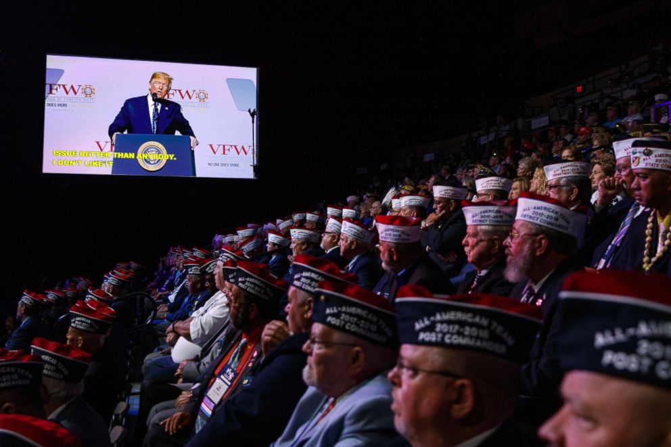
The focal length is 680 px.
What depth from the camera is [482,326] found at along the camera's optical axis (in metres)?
1.62

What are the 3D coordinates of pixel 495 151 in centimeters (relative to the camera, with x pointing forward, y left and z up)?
(1052, -249, 112)

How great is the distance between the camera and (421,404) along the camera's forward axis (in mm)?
1570

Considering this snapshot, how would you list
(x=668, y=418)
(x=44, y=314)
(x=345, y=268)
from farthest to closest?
(x=44, y=314), (x=345, y=268), (x=668, y=418)

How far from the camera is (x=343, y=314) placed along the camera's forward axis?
227 centimetres

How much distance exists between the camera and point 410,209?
19.7ft

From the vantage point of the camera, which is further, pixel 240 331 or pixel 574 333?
pixel 240 331

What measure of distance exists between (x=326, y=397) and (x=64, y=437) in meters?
1.04

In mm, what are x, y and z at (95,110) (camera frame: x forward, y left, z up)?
(13398, 4770, 2241)

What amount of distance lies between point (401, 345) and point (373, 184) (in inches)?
565

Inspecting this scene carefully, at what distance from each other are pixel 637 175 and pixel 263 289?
1.96 metres

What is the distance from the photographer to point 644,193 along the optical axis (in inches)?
117

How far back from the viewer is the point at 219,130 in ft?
45.4

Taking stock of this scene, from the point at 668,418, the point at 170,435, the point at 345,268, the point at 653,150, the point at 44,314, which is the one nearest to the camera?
the point at 668,418

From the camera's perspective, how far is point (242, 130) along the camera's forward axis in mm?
13977

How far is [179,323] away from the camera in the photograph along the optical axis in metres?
5.54

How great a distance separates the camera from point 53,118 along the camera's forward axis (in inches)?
527

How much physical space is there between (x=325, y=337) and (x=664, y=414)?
1.47m

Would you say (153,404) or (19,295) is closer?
(153,404)

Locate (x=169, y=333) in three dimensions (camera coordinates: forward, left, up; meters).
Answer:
(6.03, 1.48, -0.98)

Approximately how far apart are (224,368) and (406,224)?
1.36 m

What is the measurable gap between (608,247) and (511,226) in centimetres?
54

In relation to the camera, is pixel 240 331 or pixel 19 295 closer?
pixel 240 331
